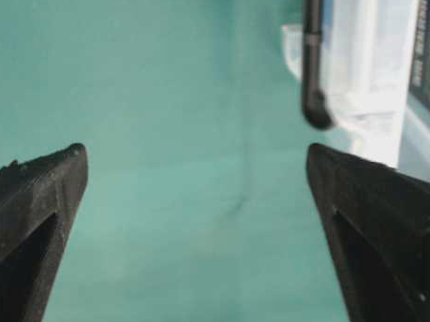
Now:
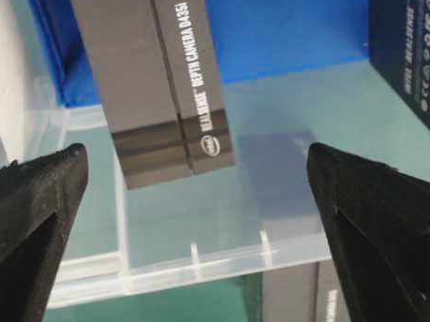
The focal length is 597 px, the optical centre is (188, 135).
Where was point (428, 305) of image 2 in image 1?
on the gripper
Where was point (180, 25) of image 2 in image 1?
out of view
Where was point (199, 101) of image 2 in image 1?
out of view
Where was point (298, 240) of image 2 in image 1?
out of view
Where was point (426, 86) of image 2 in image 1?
out of view
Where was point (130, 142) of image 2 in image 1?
out of view
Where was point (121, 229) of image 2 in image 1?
out of view
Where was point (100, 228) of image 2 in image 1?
[428, 162]
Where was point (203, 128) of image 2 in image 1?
out of view
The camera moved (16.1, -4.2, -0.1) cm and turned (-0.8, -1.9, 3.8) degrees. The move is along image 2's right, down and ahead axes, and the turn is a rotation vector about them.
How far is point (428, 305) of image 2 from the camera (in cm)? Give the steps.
Match in image 1: it moves with the camera, so can't triangulate
Estimated depth ~ 9.2 cm
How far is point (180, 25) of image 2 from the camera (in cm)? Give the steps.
Match in image 1: out of view, so can't triangulate
Estimated depth ~ 24.8 cm
